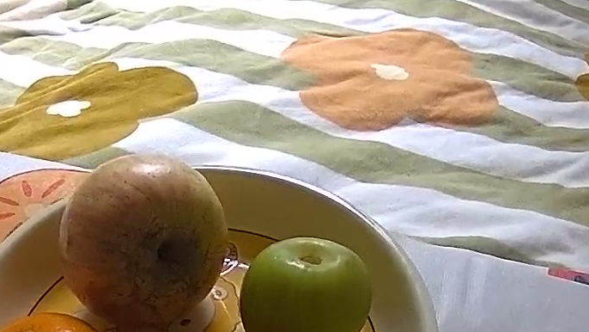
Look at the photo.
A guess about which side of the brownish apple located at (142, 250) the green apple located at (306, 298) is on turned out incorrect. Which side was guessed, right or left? Left
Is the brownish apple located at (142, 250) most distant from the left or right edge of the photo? Right
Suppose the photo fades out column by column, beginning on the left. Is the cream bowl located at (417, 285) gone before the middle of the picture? No
